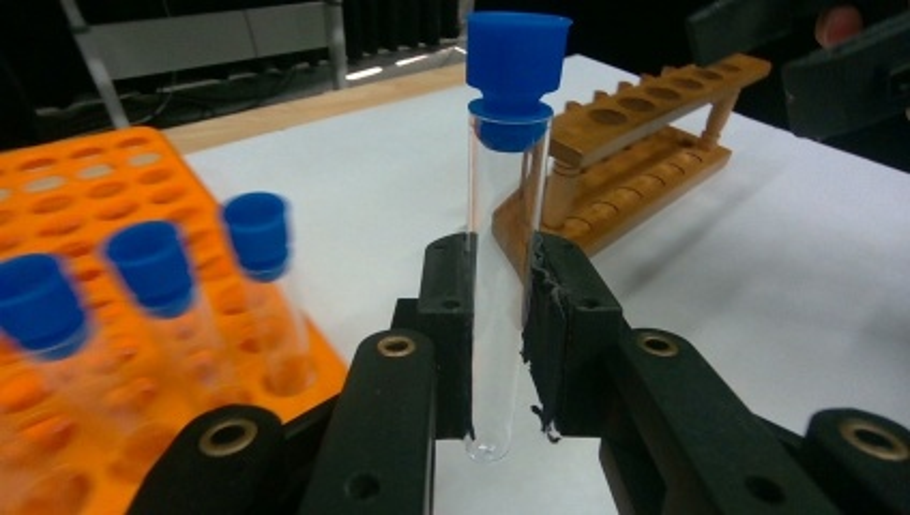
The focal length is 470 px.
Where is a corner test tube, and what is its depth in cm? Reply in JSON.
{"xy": [254, 213], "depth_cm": 11.5}
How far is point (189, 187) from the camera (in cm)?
23.8
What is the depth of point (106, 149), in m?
0.263
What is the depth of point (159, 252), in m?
0.101
